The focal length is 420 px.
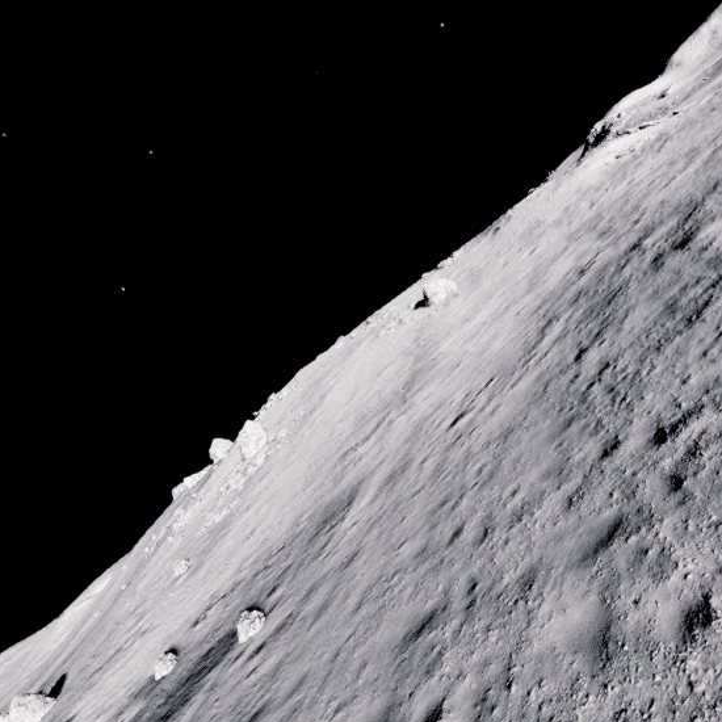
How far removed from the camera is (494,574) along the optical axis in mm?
7992

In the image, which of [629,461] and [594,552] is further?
[629,461]

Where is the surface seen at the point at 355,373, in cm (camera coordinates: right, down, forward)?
(-50, 121, 4040)

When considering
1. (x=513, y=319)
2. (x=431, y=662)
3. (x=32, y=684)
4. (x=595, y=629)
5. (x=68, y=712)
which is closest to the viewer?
(x=595, y=629)

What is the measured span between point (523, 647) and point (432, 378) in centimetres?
1978

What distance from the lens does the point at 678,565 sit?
5376 millimetres

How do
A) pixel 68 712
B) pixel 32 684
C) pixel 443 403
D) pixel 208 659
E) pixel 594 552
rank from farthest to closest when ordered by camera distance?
pixel 32 684
pixel 68 712
pixel 443 403
pixel 208 659
pixel 594 552

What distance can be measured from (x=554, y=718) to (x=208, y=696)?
42.4ft

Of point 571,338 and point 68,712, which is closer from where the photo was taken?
point 571,338

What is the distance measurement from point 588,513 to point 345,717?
5.91 meters

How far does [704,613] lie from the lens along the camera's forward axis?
469 cm

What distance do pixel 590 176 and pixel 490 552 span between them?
43867 mm

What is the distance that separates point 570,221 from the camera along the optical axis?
33110 mm

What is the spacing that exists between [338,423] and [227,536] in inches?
434

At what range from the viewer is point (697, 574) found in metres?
5.09

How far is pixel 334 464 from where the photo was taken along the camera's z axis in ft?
85.9

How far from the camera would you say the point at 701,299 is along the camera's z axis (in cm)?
1032

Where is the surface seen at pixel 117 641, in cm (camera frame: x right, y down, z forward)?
(-1676, 1937, 2981)

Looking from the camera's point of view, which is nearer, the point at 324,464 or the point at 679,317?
the point at 679,317

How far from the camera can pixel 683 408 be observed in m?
7.68

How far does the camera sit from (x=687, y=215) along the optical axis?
640 inches

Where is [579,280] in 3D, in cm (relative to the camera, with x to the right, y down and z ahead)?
(1073, -395, 2015)

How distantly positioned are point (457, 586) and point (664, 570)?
4.15 metres
